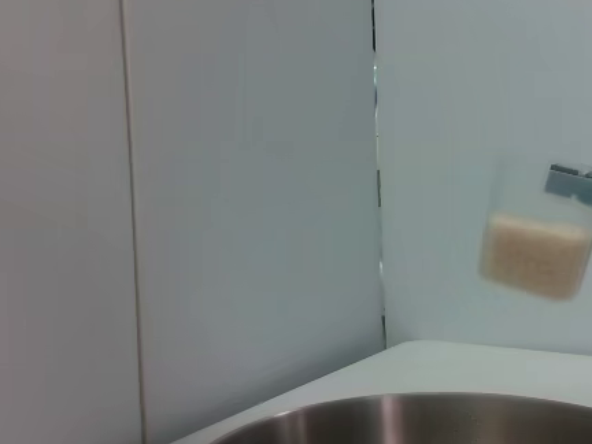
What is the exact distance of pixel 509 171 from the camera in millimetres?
874

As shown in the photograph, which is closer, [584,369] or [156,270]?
[156,270]

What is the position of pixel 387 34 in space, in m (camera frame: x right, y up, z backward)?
(0.103, 0.211, -0.935)

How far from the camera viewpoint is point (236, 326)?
0.739m

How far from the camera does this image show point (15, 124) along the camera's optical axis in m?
0.549

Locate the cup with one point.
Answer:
(539, 230)

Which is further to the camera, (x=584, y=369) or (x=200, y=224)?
(x=584, y=369)

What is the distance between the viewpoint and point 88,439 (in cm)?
60.4

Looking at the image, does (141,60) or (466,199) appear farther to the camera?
(466,199)

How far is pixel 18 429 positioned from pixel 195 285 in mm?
186

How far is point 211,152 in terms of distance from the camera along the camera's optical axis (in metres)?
0.708

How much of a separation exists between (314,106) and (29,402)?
0.410 meters

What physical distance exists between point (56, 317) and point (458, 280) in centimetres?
48.1

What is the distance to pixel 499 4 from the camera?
2.829 ft

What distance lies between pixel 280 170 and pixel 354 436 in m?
0.411

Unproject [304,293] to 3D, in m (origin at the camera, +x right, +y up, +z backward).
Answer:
(0.009, -0.072, -0.828)

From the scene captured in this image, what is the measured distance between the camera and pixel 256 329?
30.08 inches

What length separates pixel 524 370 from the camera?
79.5 cm
